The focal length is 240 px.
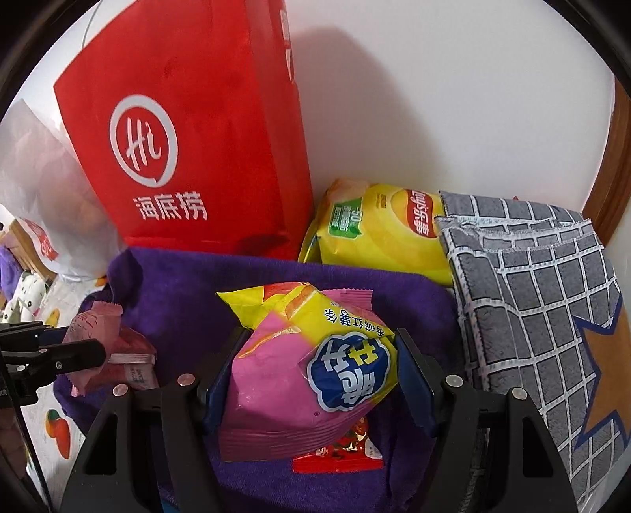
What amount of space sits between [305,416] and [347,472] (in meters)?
0.088

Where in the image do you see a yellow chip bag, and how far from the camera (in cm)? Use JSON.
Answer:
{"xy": [386, 236], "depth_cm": 20.4}

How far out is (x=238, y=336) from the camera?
0.315 feet

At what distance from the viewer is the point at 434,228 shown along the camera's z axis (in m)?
0.211

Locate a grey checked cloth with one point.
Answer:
(536, 300)

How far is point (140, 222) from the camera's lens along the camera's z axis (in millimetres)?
203

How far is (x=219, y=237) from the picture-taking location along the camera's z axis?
0.197 metres

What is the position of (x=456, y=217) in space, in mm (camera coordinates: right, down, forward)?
(124, -47, 193)

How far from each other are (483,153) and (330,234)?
0.705ft

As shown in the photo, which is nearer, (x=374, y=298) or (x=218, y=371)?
(x=218, y=371)

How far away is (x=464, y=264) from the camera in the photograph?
0.491 ft

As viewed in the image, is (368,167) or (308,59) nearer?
(308,59)

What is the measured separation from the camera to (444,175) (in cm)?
24.9

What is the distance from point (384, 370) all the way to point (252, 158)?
0.456 feet

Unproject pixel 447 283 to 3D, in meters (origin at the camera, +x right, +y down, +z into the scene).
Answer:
(0.113, 0.013, 0.195)

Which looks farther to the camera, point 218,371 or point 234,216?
point 234,216

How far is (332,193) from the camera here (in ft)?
0.789

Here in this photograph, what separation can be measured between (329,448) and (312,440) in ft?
0.197

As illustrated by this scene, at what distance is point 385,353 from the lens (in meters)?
0.094
